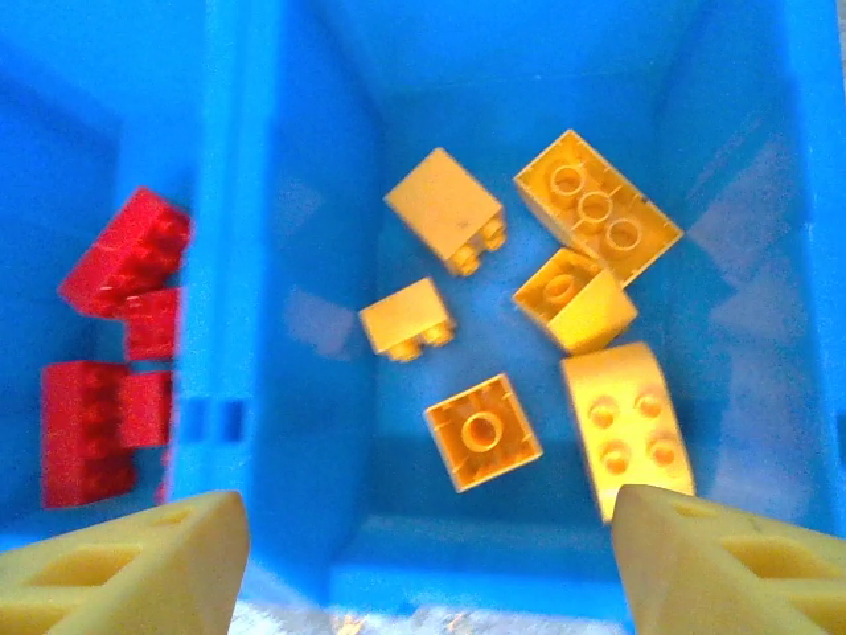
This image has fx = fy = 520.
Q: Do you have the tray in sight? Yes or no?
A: yes
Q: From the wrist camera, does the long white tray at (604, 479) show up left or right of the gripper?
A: not in view
